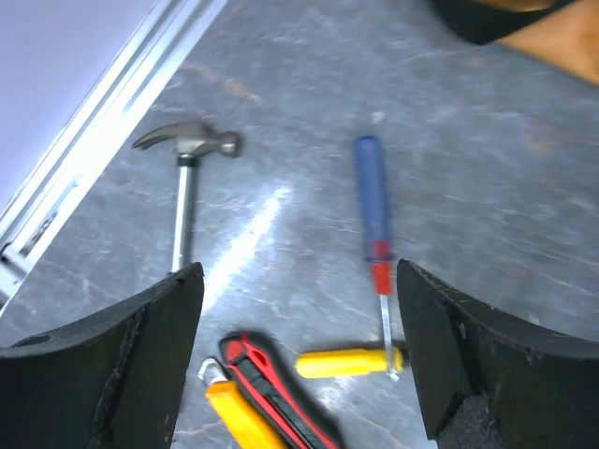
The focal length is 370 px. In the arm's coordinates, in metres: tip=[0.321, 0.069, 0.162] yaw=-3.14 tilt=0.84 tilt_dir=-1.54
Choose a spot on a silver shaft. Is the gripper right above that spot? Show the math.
Silver shaft: pixel (394, 374)
Spot straight below the gripper: (308, 244)
Error right in the picture ≈ 0.069 m
Error up in the picture ≈ -0.104 m
Picture right, in the arm's axes = (cos(yaw), sin(yaw)) = (cos(-3.14), sin(-3.14)) = (-1.000, -0.002)
Picture up, in the arm's axes = (-sin(yaw), cos(yaw)) = (0.002, -1.000)
Move = error right × picture right + error up × picture up = 0.069 × (-1.000, -0.002) + (-0.104) × (0.002, -1.000) = (-0.069, 0.104) m
Target = tip + move = (0.321, 0.069) + (-0.069, 0.104) = (0.252, 0.173) m
Distance to move = √((-0.069)² + 0.104²) = 0.125 m
Lined up (within 0.02 m)? 0.125 ≥ 0.02, so no
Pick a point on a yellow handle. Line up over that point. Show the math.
Yellow handle: pixel (248, 427)
Spot straight below the gripper: (308, 244)
Error right in the picture ≈ -0.049 m
Error up in the picture ≈ -0.147 m
Picture right, in the arm's axes = (cos(yaw), sin(yaw)) = (cos(-3.14), sin(-3.14)) = (-1.000, -0.002)
Picture up, in the arm's axes = (-sin(yaw), cos(yaw)) = (0.002, -1.000)
Move = error right × picture right + error up × picture up = -0.049 × (-1.000, -0.002) + (-0.147) × (0.002, -1.000) = (0.049, 0.147) m
Target = tip + move = (0.321, 0.069) + (0.049, 0.147) = (0.370, 0.216) m
Distance to move = √(0.049² + 0.147²) = 0.155 m
Lined up already (within 0.02 m)? 0.155 ≥ 0.02, so no
